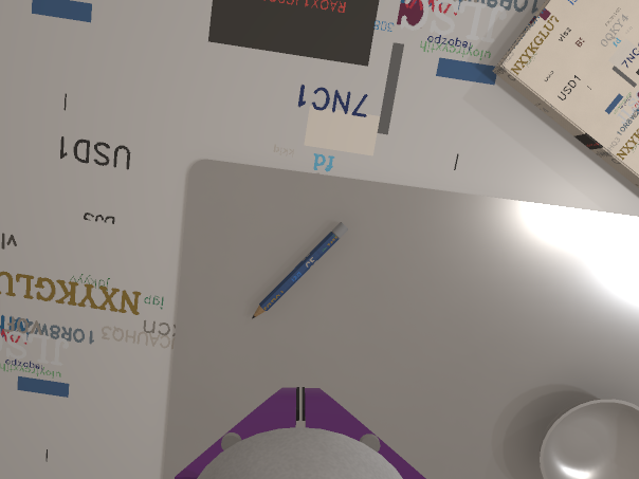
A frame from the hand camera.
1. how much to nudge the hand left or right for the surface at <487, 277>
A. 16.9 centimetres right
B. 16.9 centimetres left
A. 16.9 centimetres right
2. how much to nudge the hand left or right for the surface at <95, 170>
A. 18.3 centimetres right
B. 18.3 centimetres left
B. 18.3 centimetres left
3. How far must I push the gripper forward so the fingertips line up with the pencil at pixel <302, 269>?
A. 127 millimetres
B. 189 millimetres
B. 189 millimetres
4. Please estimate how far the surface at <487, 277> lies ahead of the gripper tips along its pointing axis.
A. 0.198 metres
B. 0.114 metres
A. 0.198 metres
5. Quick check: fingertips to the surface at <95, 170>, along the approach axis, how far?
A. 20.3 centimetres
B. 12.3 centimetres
A. 20.3 centimetres
